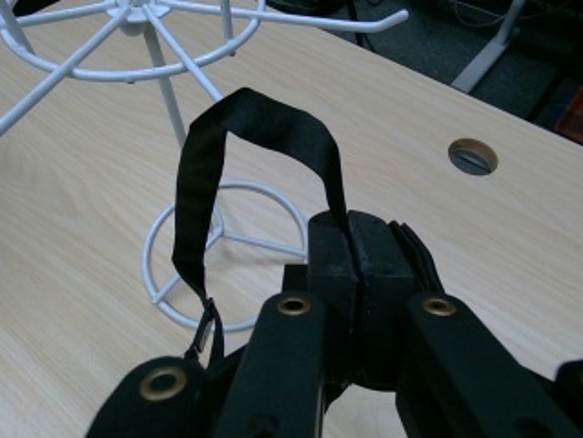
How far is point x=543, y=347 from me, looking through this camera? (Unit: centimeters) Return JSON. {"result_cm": 28.5}
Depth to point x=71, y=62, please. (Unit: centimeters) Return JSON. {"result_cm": 15.4}
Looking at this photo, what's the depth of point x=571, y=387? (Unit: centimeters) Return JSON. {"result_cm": 5.5}
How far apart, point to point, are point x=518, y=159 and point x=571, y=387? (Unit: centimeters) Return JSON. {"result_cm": 38.7}
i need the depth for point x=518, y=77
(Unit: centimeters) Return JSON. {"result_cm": 140.4}
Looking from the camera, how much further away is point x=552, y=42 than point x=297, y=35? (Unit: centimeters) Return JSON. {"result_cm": 102.5}
